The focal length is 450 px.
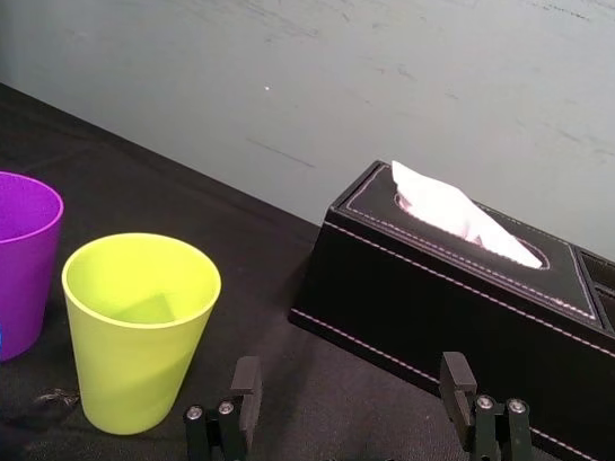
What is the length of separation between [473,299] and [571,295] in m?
0.07

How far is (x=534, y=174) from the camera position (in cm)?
59.3

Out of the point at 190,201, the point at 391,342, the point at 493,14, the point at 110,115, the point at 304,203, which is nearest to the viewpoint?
the point at 391,342

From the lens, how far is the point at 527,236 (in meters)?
0.33

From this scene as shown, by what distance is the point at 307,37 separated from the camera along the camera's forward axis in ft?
2.08

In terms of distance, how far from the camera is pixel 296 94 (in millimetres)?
672

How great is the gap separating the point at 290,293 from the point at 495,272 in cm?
15.2

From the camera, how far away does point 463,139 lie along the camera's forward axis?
0.61 metres

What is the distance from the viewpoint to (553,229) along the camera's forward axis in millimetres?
611

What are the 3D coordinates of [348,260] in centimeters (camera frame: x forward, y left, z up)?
(28.0, -2.6, -1.9)

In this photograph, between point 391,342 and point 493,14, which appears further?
point 493,14

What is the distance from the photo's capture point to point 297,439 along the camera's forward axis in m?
0.24

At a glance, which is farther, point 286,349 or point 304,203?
point 304,203

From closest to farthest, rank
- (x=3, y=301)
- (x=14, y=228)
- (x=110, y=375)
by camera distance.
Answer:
(x=110, y=375) → (x=3, y=301) → (x=14, y=228)

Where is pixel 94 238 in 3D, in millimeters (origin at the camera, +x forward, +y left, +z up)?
(333, 158, -6)

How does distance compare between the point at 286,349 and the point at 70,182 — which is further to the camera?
the point at 70,182

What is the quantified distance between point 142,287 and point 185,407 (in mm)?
68

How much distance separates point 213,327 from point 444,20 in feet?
1.62

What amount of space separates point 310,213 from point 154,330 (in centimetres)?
57.5

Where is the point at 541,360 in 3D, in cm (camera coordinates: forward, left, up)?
(25.6, -13.8, -7.7)

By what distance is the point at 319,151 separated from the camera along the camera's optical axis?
0.69 m

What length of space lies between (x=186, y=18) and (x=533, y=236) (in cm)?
60.4

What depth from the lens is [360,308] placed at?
290mm
